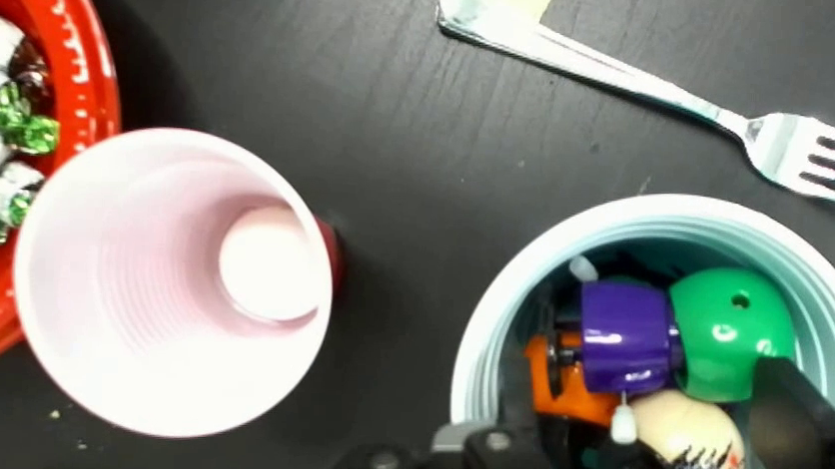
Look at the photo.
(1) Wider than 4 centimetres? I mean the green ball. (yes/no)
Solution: no
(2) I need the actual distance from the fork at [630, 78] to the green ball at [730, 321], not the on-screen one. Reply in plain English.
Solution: Looks like 13.5 centimetres.
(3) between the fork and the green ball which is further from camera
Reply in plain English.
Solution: The fork lies farther out.
